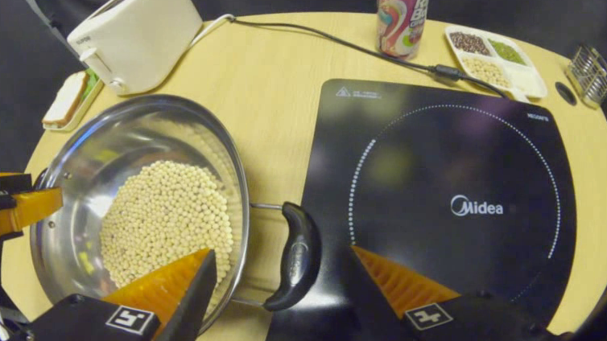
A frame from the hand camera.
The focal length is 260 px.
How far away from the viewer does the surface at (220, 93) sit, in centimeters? Roughly 31.3 cm.
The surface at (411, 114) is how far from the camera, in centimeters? Roughly 21.4 cm.
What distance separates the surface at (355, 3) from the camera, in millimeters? Roughly 438 mm.
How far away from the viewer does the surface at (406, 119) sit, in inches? Roughly 8.4 in.
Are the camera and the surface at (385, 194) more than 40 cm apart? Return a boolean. False
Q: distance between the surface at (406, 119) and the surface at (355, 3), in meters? Roughly 0.417 m.
